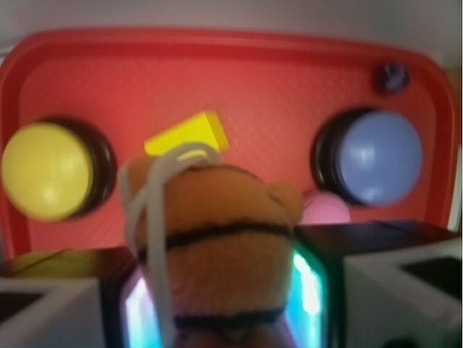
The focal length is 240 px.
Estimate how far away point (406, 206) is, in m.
0.215
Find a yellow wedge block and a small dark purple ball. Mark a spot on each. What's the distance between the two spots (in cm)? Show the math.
Yellow wedge block: at (188, 134), depth: about 17.4 cm
Small dark purple ball: at (393, 75), depth: about 17.3 cm
Offset across the image: about 16.4 cm
Depth offset = 17.4 - 17.3 = 0.1 cm
Distance = sqrt(offset across the image^2 + depth offset^2) = sqrt(16.4^2 + 0.1^2) = 16.4 cm
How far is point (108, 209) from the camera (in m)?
0.199
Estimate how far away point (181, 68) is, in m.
0.187
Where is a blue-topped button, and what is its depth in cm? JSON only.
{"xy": [375, 156], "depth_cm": 16.7}
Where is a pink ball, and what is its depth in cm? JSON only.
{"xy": [326, 209], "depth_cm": 17.5}
